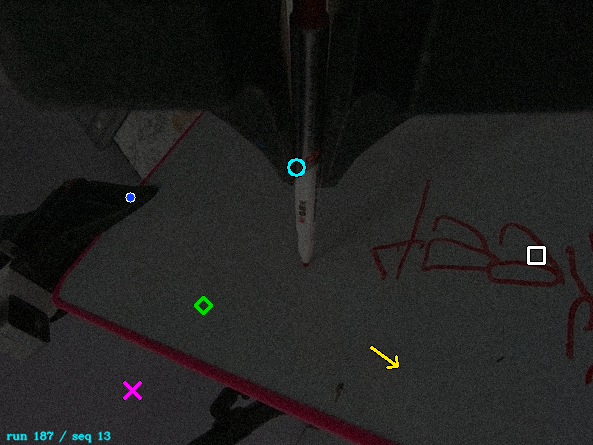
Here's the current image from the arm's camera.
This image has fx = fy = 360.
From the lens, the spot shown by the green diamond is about 8.3 inches away.
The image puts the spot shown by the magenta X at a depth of 24.2 inches.
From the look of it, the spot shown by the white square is 5.9 inches from the camera.
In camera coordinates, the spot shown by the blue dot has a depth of 13.1 inches.
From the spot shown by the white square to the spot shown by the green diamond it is 6.7 inches.
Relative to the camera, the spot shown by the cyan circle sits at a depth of 5.1 inches.
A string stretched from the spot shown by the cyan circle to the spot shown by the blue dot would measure 10.1 inches.
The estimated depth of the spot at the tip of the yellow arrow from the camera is 5.7 inches.
